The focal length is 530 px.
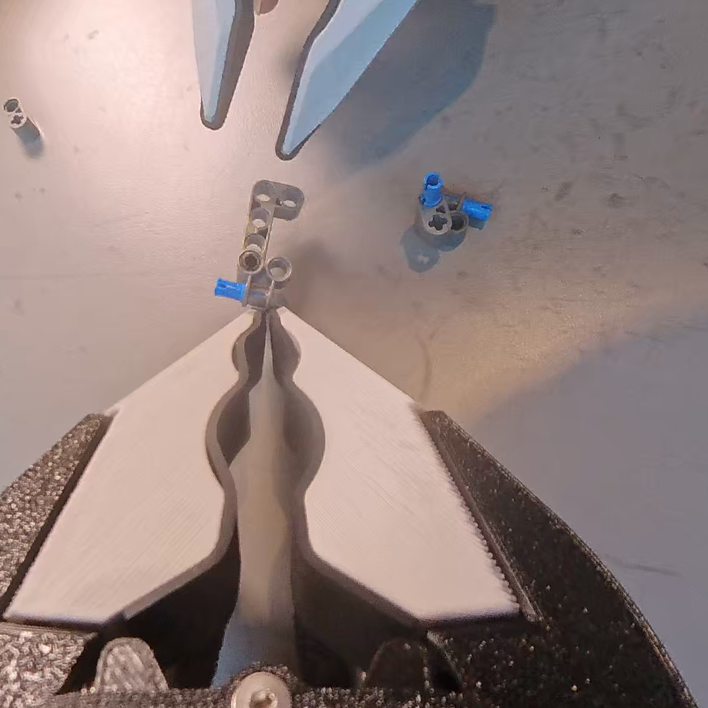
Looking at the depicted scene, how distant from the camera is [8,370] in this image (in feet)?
0.523

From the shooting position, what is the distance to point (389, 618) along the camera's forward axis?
66 mm

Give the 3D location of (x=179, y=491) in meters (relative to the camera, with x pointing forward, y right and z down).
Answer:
(0.077, -0.027, 0.021)

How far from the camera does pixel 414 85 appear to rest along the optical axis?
18.5 cm

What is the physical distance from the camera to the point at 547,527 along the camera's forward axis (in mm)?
80

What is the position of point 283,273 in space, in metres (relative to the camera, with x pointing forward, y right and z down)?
(0.149, -0.021, -0.023)

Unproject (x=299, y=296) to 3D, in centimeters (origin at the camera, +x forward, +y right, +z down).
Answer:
(16.4, -1.9, -1.7)

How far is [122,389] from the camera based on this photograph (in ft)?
0.513

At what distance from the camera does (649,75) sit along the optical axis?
181 mm

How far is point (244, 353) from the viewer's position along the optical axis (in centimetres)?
11.5

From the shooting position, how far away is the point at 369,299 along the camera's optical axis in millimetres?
162

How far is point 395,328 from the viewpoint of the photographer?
159 mm
